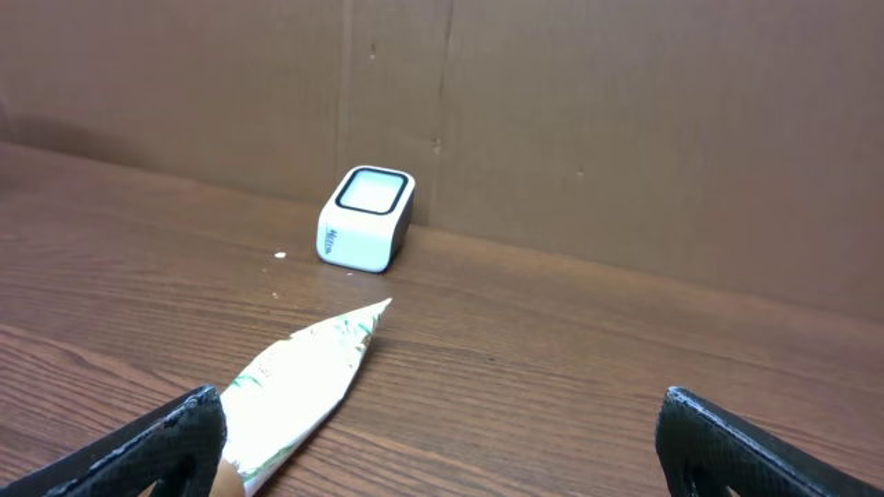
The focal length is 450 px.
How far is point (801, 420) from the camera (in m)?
0.380
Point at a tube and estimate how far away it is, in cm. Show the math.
Pixel: (286, 391)
Edges: (266, 349), (330, 409)
Size in the image = sqrt((330 - 266)^2 + (409 - 349)^2) = 88 px
Physical size: about 6.2 cm
Distance from the camera = focal length * physical size / size in the image = 450 * 6.2 / 88 = 31.7 cm
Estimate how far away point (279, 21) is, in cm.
61.3
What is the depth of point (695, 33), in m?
0.502
